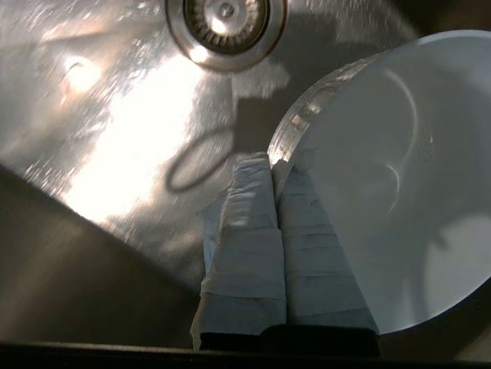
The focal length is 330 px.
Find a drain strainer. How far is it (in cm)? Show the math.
Location: (225, 29)
Edges: (173, 35), (279, 35)
Size in pixels = 279 - 173 = 106 px
Actual size: about 10.4 cm
Depth = focal length * actual size / size in pixels = 330 * 10.4 / 106 = 32.4 cm
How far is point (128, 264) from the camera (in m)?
0.359
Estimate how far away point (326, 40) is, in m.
0.333
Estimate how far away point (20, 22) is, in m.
0.313
